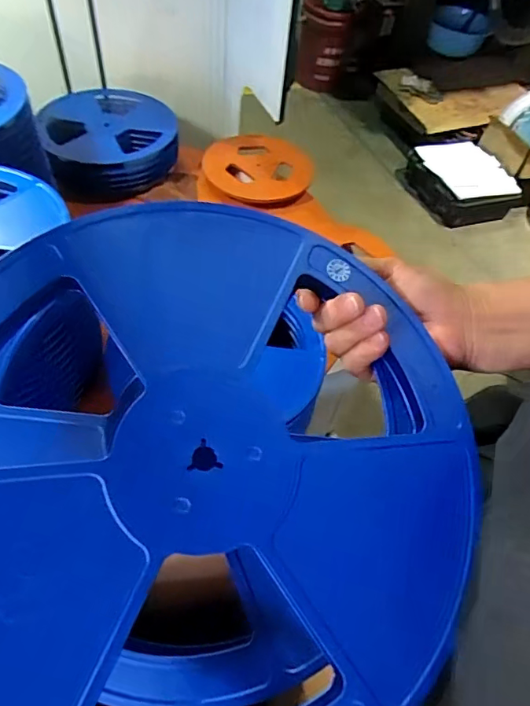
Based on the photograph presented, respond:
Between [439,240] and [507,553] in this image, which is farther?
[439,240]

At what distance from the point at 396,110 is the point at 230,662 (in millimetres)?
2488

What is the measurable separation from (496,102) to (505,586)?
2.59 metres

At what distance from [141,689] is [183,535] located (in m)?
0.11

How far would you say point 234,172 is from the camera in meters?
1.24

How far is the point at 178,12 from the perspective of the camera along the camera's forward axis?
1.24m

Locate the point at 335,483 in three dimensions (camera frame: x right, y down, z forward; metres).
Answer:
(0.040, 0.075, 0.287)

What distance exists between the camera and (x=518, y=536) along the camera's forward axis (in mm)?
223

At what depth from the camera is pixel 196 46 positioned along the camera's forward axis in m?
1.33

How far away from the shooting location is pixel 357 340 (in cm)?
32.1

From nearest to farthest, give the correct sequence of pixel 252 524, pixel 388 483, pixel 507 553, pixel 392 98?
1. pixel 507 553
2. pixel 252 524
3. pixel 388 483
4. pixel 392 98

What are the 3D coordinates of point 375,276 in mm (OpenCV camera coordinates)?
(74, -51, 334)

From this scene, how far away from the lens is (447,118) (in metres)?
2.25

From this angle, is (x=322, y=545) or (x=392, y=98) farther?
(x=392, y=98)

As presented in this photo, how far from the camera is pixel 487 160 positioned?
6.735 ft

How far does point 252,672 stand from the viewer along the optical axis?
0.29 m

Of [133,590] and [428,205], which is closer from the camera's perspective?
[133,590]

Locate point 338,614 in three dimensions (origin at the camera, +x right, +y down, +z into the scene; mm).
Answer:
(39, 138, 265)

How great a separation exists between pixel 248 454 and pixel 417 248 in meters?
1.91

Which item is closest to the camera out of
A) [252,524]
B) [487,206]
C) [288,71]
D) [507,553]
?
[507,553]

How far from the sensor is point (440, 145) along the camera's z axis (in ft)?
6.96

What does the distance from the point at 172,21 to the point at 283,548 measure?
1.40 metres

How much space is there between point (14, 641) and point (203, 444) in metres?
0.12
